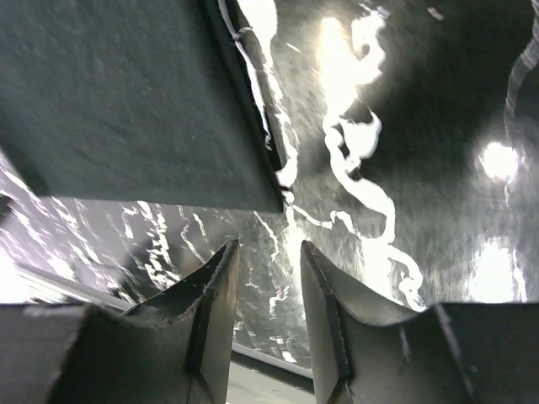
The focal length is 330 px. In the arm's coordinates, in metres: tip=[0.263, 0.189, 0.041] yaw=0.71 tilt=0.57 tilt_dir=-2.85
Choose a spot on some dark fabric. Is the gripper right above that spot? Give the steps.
Dark fabric: pixel (128, 103)
Going straight down, the gripper lands at: (301, 209)
Offset right in the picture ≈ -0.103 m
Offset up in the picture ≈ 0.043 m
Picture right, in the arm's axes = (cos(yaw), sin(yaw)) = (cos(0.71), sin(0.71)) = (0.758, 0.652)
Picture up, in the arm's axes = (-sin(yaw), cos(yaw)) = (-0.652, 0.758)
Move = offset right × picture right + offset up × picture up = -0.103 × (0.758, 0.652) + 0.043 × (-0.652, 0.758) = (-0.106, -0.035) m
New position = tip + move = (0.263, 0.189) + (-0.106, -0.035) = (0.157, 0.154) m
Distance to move = √((-0.106)² + (-0.035)²) = 0.112 m
Lined up (within 0.02 m)? 0.112 ≥ 0.02, so no
